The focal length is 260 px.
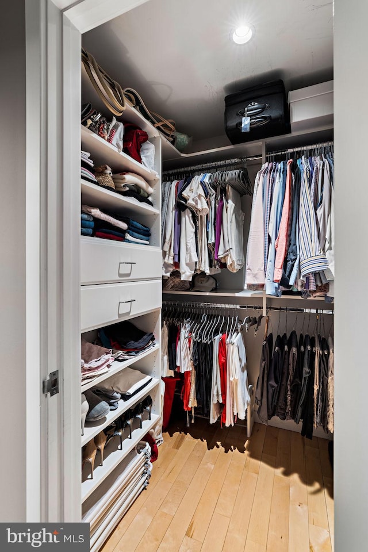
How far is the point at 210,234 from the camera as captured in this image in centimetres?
175

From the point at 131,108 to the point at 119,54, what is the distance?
259mm

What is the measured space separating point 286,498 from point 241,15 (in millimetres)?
2381

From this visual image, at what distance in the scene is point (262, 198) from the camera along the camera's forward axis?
1.62 metres

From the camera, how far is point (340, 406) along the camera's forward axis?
32 centimetres

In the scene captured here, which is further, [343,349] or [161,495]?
[161,495]

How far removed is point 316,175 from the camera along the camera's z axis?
4.85 ft

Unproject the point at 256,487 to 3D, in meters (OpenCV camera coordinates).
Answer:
(0.41, 1.21, 1.47)

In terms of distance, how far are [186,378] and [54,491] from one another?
47.7 inches

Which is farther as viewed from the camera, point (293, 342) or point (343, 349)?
point (293, 342)

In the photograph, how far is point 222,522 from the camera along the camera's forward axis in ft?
4.15

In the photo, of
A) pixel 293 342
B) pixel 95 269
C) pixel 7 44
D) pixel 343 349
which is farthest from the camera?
pixel 293 342

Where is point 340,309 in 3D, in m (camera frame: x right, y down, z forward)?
(0.20, 0.04, 0.32)

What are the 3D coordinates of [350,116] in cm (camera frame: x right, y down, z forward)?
(20, -19, 31)

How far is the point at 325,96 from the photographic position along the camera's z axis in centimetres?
143

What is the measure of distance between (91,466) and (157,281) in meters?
1.00

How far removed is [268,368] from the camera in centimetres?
177

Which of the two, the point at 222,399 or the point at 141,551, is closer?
the point at 141,551

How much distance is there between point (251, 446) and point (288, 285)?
1.20m

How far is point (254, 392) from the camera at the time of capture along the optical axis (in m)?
2.01

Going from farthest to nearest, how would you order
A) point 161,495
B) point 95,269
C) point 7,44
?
1. point 161,495
2. point 95,269
3. point 7,44

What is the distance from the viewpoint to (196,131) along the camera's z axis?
83.1 inches

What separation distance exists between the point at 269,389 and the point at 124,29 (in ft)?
7.09
